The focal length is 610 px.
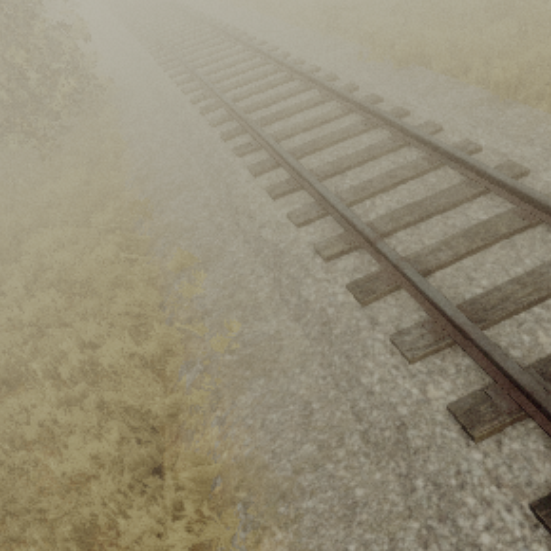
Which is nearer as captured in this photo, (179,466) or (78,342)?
(179,466)

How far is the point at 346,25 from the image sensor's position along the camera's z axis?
647 inches

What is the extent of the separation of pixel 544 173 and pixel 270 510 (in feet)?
15.4

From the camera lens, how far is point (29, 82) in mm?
13642

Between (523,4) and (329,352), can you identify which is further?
(523,4)

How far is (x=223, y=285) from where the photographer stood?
698 cm

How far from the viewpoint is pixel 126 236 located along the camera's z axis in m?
8.98

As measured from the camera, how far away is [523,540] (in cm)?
309

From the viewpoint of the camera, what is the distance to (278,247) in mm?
7080

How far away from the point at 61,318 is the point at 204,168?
3449 mm

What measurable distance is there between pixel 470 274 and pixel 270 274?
2.30 meters

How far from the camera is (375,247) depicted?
5947mm

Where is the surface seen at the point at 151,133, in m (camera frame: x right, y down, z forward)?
(-2.32, -2.67, 13.05)

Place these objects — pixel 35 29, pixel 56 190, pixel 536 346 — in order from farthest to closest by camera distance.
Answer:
pixel 35 29, pixel 56 190, pixel 536 346

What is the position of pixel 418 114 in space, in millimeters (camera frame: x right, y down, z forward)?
(2148, -2301, 9099)

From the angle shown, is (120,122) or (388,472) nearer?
(388,472)

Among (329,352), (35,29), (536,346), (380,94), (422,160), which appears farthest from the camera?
(35,29)

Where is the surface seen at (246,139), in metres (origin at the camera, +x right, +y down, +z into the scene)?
(-0.39, -2.12, 10.48)

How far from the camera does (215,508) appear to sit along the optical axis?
4.63m

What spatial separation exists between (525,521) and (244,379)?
2.89 meters

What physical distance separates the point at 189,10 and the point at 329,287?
1954cm

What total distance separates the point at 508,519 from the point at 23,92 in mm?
12974

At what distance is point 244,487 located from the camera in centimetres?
450
